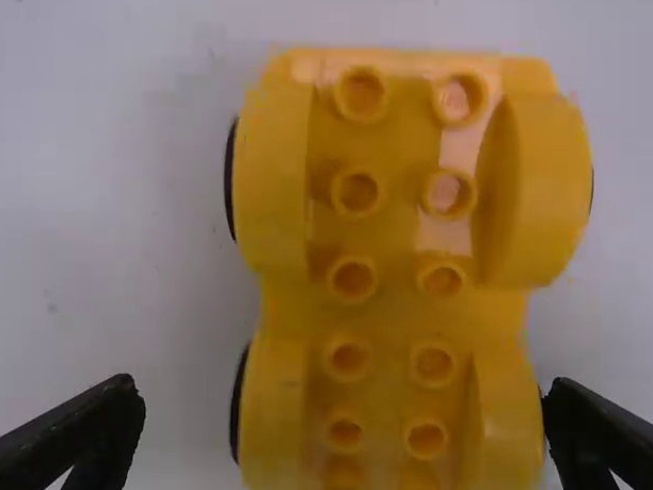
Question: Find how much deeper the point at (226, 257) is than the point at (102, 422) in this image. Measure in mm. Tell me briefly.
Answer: Roughly 20 mm.

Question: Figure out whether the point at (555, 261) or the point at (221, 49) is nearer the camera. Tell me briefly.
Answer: The point at (555, 261) is nearer.

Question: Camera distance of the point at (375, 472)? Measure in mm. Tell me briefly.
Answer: The point at (375, 472) sits about 82 mm away.

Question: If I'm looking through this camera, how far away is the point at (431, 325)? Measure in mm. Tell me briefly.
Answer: I'd estimate 78 mm.

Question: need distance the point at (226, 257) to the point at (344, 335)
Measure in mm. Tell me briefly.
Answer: roughly 38 mm

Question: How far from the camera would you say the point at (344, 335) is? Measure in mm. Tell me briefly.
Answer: 79 mm, roughly.

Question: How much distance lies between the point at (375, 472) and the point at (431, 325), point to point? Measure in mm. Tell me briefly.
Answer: ~32 mm

